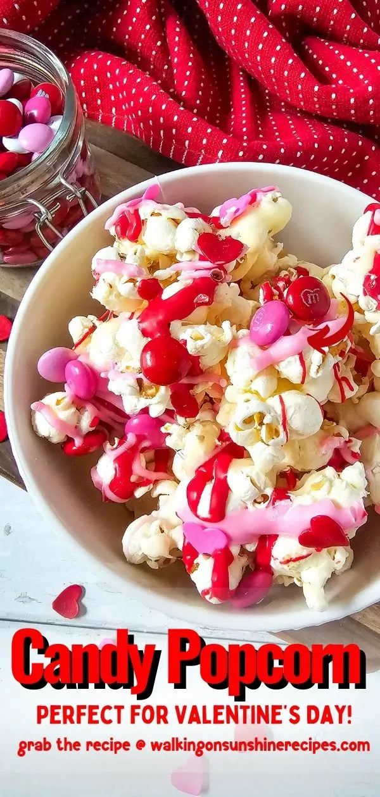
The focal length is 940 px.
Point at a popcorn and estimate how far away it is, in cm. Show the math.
Location: (275, 419)
Edges: (228, 428), (321, 410)
Size in pixels = √((321 − 228)² + (428 − 410)²) = 95 px
True size ≈ 2.5 cm
Distance from the camera = focal length × true size ÷ size in pixels = 940 × 2.5 ÷ 95 = 24.7 cm
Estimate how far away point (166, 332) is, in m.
0.257
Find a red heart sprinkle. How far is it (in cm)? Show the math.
Location: (323, 533)
Edges: (299, 535), (345, 533)
Size in pixels = √((345 − 299)² + (535 − 533)²) = 46 px
True size ≈ 1.2 cm
Distance from the camera = focal length × true size ÷ size in pixels = 940 × 1.2 ÷ 46 = 24.5 cm
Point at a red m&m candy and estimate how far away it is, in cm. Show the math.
Location: (164, 360)
Edges: (143, 348), (186, 373)
Size in pixels = √((186 − 143)² + (373 − 348)²) = 50 px
True size ≈ 1.3 cm
Distance from the camera = focal length × true size ÷ size in pixels = 940 × 1.3 ÷ 50 = 24.4 cm
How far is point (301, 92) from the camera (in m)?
0.340
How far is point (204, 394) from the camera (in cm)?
27.2
